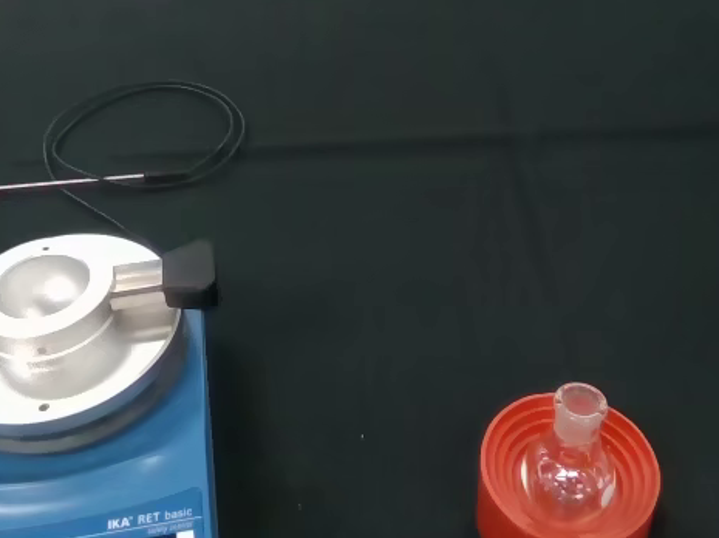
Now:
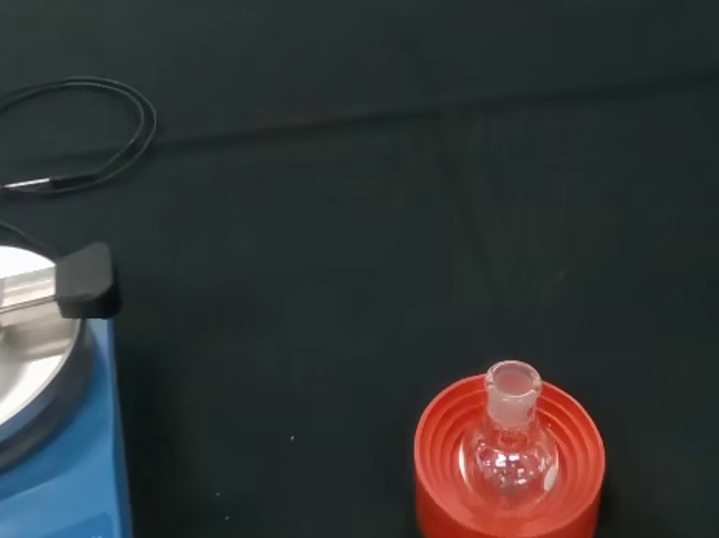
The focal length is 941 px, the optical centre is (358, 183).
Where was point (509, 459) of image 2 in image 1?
[569, 475]
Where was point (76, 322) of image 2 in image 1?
[177, 311]
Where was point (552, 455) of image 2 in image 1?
[611, 475]
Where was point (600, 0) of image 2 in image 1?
[676, 41]
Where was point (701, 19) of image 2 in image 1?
out of view
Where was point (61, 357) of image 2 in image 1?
[163, 342]
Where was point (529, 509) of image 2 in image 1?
[585, 522]
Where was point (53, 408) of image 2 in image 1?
[152, 389]
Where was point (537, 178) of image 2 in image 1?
[605, 210]
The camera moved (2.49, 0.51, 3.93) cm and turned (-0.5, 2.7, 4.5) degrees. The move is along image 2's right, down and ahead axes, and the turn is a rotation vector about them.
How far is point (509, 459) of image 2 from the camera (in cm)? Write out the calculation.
In image 1: (569, 475)
Lens distortion: small
With the camera's turn undone = (569, 475) rotated by (0.5, -2.7, -4.5) degrees = (544, 448)
Parallax in x = 544 − 509 = 35 px
Pixels from centre = 544 − 358 = 186 px
Depth = (focal length × move right − pixels from centre × move ahead) ÷ parallax = (941 × 2.49 − 186 × 3.93) ÷ 35 = (2343.09 − 730.98) ÷ 35 = 1612.11 ÷ 35 = 46.1 cm
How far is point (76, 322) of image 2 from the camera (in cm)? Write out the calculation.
In image 1: (177, 311)
Lens distortion: small
With the camera's turn undone = (177, 311) rotated by (0.5, -2.7, -4.5) degrees = (141, 320)
Parallax in x = 141 − 76 = 65 px
Pixels from centre = 141 − 358 = -217 px
Depth = (focal length × move right − pixels from centre × move ahead) ÷ parallax = (941 × 2.49 − (-217) × 3.93) ÷ 65 = (2343.09 − (-852.81)) ÷ 65 = 3195.9 ÷ 65 = 49.2 cm
